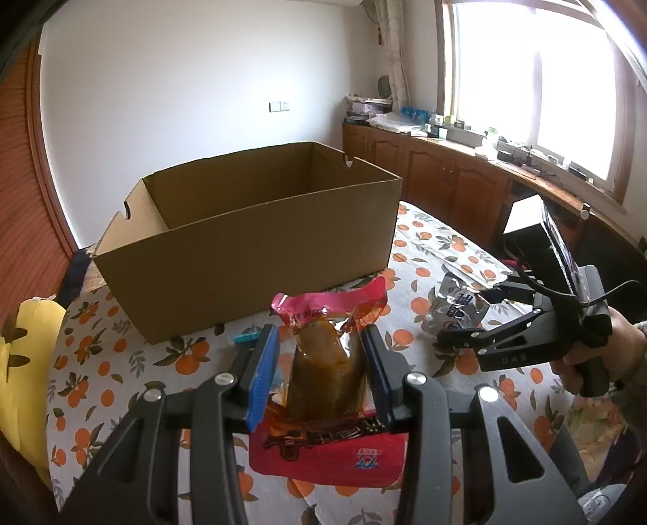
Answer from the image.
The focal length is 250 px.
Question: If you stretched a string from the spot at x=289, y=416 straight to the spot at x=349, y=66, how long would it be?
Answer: 2453 millimeters

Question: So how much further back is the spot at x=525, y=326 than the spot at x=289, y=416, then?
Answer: 55 millimeters

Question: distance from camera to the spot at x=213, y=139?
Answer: 1577 millimeters

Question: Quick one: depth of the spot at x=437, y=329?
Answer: 226 millimeters

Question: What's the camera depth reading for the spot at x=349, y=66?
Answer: 1662 millimeters

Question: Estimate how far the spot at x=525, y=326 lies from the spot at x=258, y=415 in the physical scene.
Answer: 207 millimeters

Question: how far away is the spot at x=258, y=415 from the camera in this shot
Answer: 74 millimeters

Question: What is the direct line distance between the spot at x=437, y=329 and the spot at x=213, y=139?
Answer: 1948 millimeters

